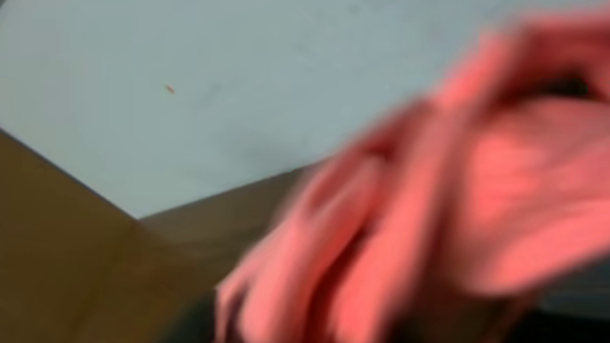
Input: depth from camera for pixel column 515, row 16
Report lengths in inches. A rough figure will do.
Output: 14 inches
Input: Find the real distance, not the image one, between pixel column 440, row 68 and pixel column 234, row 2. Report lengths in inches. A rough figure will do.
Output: 7 inches
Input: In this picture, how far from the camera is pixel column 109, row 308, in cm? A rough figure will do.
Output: 71 centimetres
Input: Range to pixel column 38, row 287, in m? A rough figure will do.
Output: 0.71 metres
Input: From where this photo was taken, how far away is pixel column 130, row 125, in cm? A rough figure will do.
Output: 60 centimetres
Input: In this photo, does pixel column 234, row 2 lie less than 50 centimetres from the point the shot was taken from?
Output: Yep
